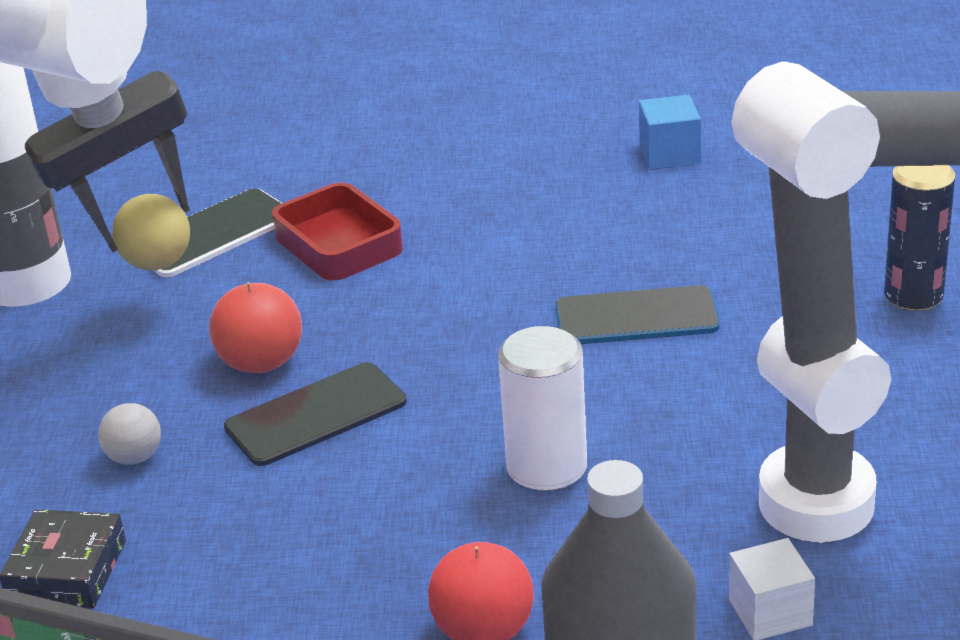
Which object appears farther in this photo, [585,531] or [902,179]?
[902,179]

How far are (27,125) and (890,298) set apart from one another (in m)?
0.802

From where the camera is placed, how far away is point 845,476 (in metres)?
1.381

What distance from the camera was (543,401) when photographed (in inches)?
55.33

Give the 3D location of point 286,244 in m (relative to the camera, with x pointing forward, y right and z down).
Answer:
(1.787, -0.191, -0.074)

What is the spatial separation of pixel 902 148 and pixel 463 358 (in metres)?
0.521

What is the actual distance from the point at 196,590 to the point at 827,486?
489 millimetres

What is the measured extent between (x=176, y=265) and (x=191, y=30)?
550 millimetres

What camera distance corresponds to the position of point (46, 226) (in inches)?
67.54

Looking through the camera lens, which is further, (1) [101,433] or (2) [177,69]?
(2) [177,69]

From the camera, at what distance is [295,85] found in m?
2.081

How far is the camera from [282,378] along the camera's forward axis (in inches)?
63.52

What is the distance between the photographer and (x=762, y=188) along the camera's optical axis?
5.991ft

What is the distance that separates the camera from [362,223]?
5.958 feet

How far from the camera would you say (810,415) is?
4.339 feet

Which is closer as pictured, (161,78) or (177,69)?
(161,78)

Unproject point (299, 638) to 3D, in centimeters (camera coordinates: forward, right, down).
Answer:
(134.3, -13.4, 23.6)
